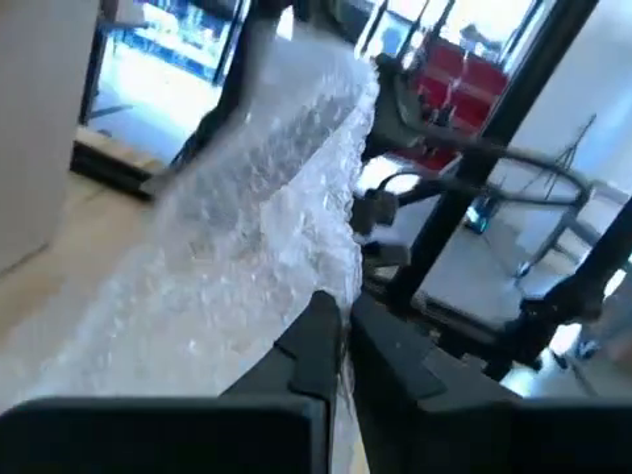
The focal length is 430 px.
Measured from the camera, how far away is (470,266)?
359.2 cm

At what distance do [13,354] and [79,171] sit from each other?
0.384 m

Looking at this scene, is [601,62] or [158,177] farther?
[601,62]

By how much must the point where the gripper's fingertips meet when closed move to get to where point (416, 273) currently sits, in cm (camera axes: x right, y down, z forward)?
(14.9, 3.6, 55.6)

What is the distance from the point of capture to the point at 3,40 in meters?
0.288

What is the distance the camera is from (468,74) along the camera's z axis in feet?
11.908

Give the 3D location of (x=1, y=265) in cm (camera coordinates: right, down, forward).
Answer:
(-31.0, 2.8, 40.9)

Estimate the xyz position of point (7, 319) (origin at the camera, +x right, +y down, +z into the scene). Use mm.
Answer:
(-283, 76, 379)

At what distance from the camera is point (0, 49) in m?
0.290

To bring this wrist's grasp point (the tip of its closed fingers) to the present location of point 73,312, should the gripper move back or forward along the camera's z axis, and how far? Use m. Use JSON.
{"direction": "forward", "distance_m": 0.311}

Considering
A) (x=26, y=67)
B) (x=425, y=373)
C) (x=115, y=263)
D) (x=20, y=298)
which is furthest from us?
(x=115, y=263)

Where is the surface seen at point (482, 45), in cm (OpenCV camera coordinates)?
(137.1, -157.6, 353.6)

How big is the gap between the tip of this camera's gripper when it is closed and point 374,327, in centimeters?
2.7

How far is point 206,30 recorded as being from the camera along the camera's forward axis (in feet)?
12.799

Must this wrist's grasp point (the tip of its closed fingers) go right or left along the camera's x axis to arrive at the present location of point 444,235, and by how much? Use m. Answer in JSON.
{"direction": "right", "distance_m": 0.181}

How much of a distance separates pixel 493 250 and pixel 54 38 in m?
4.426

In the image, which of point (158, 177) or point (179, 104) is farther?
point (179, 104)

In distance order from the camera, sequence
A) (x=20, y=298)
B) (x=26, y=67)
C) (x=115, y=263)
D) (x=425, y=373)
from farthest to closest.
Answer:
(x=115, y=263), (x=20, y=298), (x=26, y=67), (x=425, y=373)

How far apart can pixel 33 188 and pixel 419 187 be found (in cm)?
46.2

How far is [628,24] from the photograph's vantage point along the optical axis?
3.578 metres

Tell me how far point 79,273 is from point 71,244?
0.187 feet

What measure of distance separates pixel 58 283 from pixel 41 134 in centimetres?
15.9

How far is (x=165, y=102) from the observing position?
3.833m

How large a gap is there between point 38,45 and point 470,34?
3815mm

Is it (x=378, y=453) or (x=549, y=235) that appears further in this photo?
(x=549, y=235)

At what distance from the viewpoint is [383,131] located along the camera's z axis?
322 millimetres

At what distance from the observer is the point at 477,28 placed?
348.8cm
